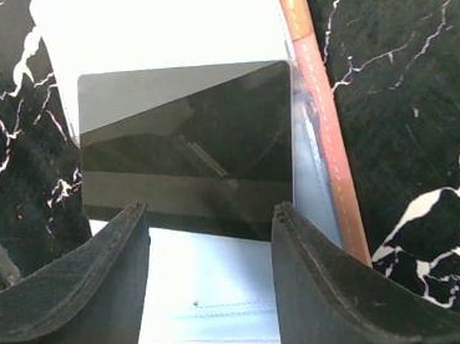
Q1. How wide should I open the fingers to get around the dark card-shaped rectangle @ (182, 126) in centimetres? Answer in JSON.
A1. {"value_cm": 5.4}

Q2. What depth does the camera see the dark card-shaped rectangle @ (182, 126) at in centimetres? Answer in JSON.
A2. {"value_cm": 18.0}

